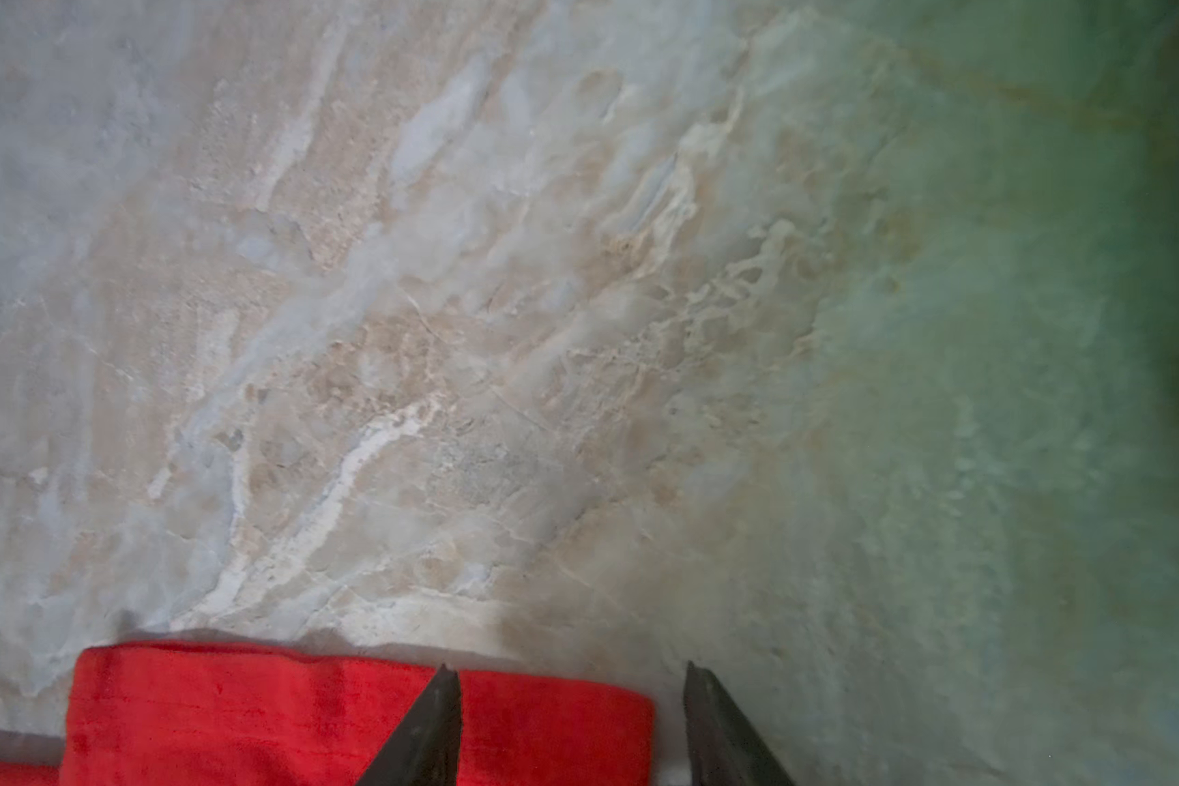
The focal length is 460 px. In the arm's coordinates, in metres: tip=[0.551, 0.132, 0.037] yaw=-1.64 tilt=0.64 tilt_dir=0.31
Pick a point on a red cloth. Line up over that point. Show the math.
Red cloth: at (210, 729)
Where the gripper would land: (582, 669)
Error right in the picture ≈ -0.107 m
Error up in the picture ≈ -0.023 m
Picture right, in the arm's axes = (cos(yaw), sin(yaw)) = (cos(-1.64), sin(-1.64)) = (-0.069, -0.998)
Picture up, in the arm's axes = (-sin(yaw), cos(yaw)) = (0.998, -0.069)
Move = error right × picture right + error up × picture up = -0.107 × (-0.069, -0.998) + (-0.023) × (0.998, -0.069) = (-0.016, 0.108) m
Target = tip + move = (0.551, 0.132) + (-0.016, 0.108) = (0.535, 0.240) m
Length of the move = √((-0.016)² + 0.108²) = 0.109 m
Lined up before moving (within 0.02 m)? 0.109 ≥ 0.02, so no
